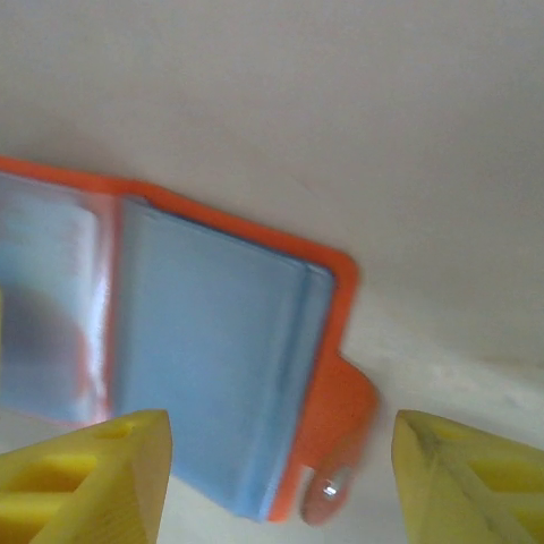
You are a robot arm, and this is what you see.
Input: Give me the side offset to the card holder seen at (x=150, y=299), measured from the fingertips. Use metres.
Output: 0.042 metres left
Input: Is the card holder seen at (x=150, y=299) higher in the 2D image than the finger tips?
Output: yes
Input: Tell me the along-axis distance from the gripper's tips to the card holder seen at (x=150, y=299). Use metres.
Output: 0.055 metres
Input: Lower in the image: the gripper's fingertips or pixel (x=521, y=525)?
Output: pixel (x=521, y=525)
